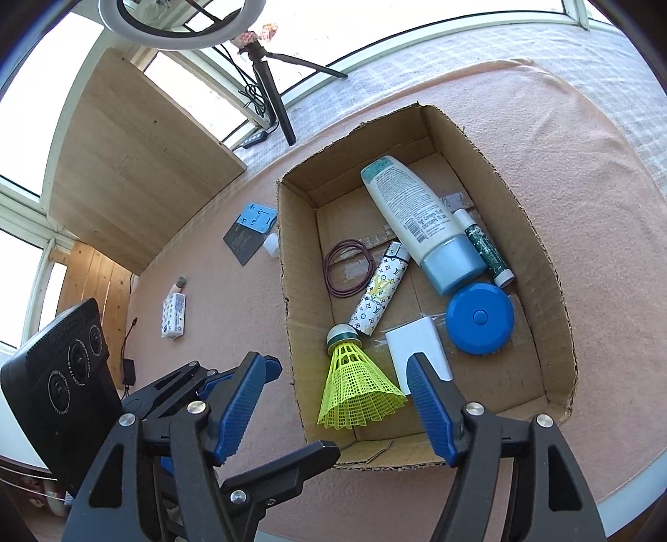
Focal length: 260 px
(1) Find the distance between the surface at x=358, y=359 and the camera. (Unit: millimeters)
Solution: About 174 millimeters
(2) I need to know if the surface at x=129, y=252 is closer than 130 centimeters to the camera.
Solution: Yes
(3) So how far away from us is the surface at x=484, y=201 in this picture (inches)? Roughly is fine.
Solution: About 7 inches
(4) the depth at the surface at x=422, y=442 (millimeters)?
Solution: About 149 millimeters
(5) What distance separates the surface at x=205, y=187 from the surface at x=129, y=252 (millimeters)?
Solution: About 361 millimeters
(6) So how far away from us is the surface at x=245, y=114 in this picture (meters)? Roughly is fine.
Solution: About 0.42 meters
